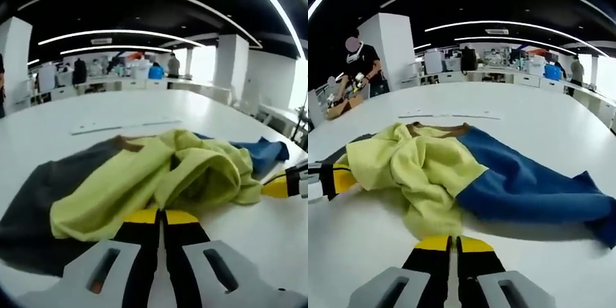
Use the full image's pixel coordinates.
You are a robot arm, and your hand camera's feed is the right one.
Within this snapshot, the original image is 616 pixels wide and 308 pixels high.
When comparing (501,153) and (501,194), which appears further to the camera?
(501,153)

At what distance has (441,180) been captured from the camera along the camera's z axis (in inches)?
5.44

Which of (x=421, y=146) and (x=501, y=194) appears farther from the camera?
(x=421, y=146)

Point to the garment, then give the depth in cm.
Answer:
[454, 173], 14.3 cm

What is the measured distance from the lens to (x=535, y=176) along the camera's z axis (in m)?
0.160

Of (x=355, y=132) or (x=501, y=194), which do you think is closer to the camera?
(x=501, y=194)

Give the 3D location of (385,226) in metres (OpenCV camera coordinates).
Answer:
(-0.082, 0.077, 0.121)

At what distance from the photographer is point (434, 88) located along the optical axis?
2.395 ft

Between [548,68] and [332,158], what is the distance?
2549mm

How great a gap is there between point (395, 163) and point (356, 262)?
0.390ft

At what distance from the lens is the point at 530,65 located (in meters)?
1.635

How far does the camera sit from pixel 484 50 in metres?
4.582

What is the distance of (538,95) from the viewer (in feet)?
1.737

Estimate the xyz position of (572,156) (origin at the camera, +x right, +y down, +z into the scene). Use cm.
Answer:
(19.4, -0.2, 19.3)

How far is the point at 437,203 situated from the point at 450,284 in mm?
78

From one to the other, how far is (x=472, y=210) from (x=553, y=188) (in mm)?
99

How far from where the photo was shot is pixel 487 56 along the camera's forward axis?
4.598 metres

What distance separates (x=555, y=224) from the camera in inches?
4.25
